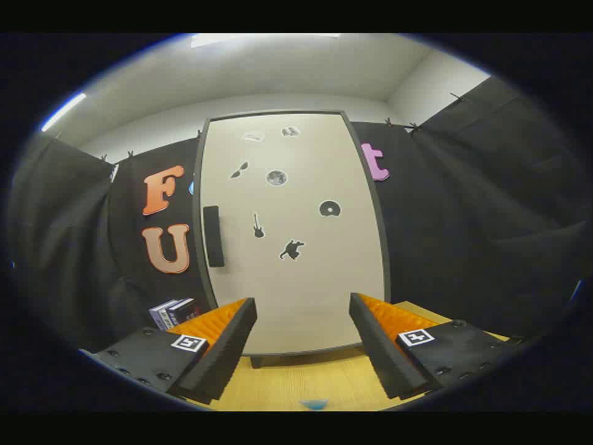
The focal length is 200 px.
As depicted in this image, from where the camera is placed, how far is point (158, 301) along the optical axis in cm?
83.5

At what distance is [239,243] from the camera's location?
0.384 m

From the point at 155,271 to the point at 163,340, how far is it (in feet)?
3.496

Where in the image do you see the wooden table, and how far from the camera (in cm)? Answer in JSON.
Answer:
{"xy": [301, 380], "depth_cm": 35.6}

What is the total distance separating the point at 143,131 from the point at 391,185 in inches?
108.71

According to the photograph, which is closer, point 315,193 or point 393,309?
point 393,309

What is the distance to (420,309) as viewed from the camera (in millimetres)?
745

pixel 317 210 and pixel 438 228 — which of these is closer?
pixel 317 210

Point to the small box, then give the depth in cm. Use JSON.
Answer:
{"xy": [172, 313], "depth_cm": 49.5}

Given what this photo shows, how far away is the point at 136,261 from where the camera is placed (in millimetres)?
851

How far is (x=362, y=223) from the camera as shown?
41.2cm

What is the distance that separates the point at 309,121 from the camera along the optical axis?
45.4 centimetres

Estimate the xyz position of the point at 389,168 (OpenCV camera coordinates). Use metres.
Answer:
(0.530, -0.361, 1.039)

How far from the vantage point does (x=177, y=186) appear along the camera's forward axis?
915mm

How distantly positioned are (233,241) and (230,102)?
92.41 inches

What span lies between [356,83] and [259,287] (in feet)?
9.175

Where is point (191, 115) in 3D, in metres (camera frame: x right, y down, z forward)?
(-1.238, -1.463, 1.824)

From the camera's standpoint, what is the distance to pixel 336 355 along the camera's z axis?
0.461m

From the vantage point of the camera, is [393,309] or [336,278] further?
[336,278]
